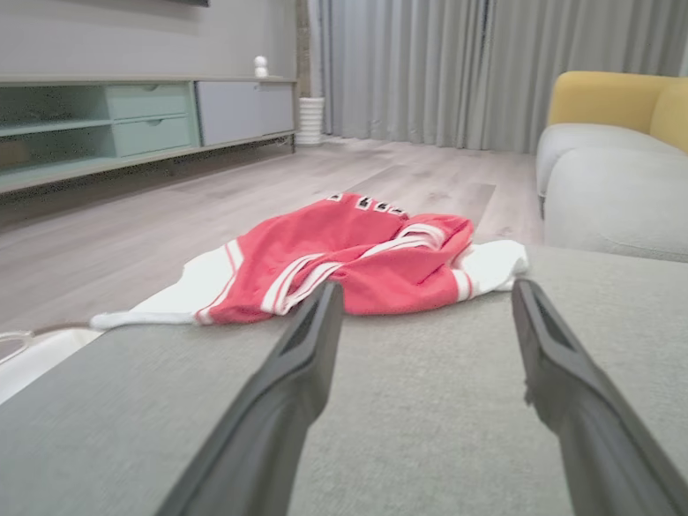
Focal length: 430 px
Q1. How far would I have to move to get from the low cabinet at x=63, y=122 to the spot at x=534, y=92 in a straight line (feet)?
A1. 10.4 feet

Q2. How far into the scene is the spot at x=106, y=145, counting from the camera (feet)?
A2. 6.5 feet

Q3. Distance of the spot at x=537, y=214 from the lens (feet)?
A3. 6.2 feet

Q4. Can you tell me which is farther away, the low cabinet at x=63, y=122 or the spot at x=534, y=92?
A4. The spot at x=534, y=92

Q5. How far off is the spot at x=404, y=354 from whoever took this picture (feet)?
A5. 1.0 feet

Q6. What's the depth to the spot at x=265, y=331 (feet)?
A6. 1.1 feet

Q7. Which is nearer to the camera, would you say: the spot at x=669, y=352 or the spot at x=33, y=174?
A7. The spot at x=669, y=352

